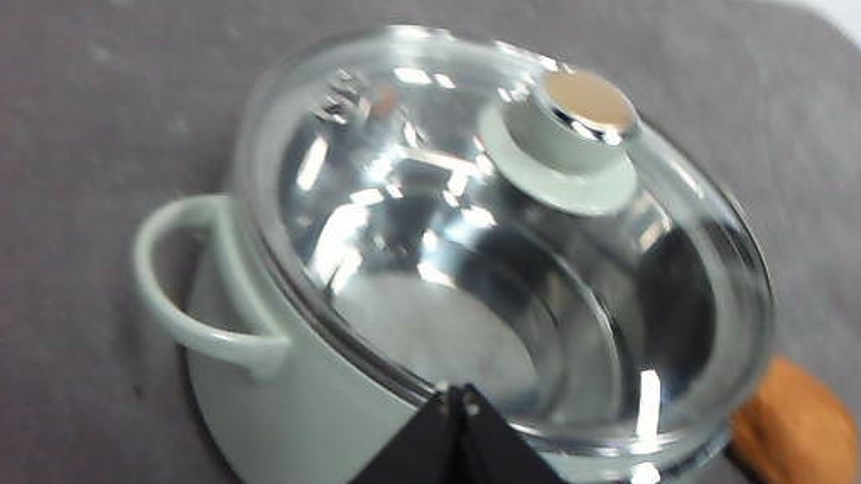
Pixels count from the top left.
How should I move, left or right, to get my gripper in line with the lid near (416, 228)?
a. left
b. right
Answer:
a
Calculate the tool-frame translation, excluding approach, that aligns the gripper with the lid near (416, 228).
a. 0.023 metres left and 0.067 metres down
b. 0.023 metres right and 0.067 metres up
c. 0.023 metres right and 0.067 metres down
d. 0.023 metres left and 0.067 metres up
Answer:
a
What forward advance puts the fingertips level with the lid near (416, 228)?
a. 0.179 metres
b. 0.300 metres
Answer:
b
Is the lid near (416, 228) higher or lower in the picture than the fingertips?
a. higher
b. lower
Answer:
a
